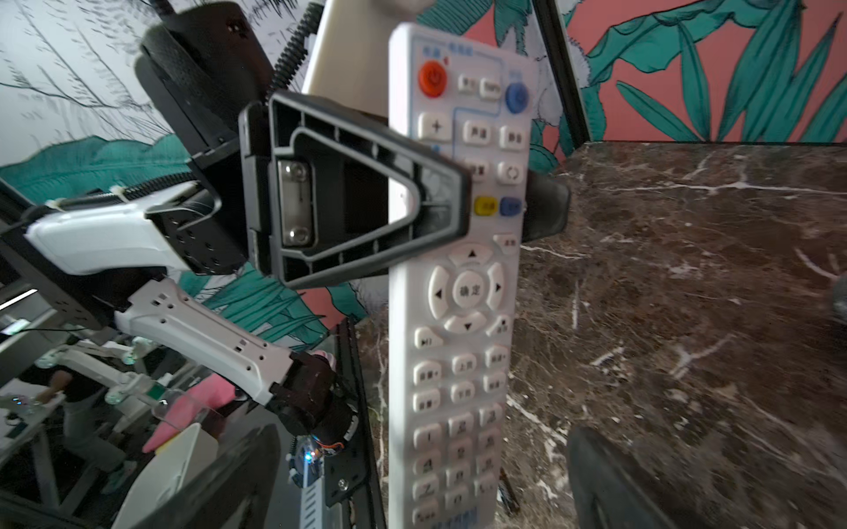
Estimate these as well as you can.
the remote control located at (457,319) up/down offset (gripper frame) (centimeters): up: 3.3
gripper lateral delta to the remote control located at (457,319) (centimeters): right: 1.3
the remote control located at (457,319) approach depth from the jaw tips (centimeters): 1.6
